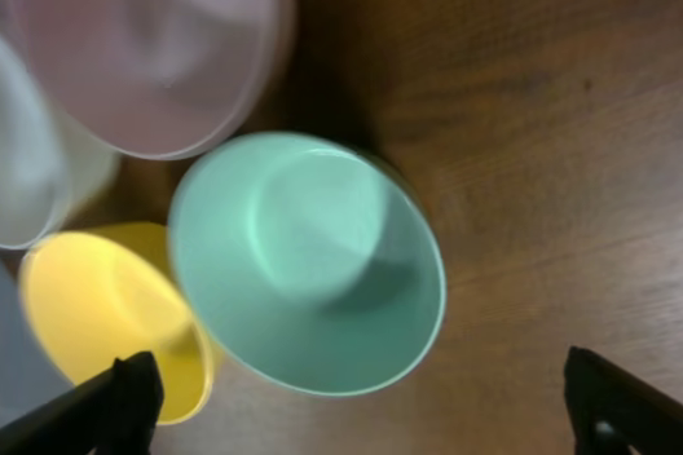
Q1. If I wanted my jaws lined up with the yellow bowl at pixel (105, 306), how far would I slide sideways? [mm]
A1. Left by 161 mm

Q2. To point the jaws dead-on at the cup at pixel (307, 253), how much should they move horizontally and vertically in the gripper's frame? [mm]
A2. Left by 25 mm, down by 37 mm

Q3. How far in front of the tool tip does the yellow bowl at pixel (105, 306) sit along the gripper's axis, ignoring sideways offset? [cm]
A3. 14.9 cm

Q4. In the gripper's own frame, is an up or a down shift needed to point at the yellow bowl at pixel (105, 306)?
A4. Down

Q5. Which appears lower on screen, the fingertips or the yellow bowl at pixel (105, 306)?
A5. The fingertips

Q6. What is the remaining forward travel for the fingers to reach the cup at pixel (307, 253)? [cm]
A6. 12.3 cm

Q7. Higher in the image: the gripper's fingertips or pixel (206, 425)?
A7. The gripper's fingertips

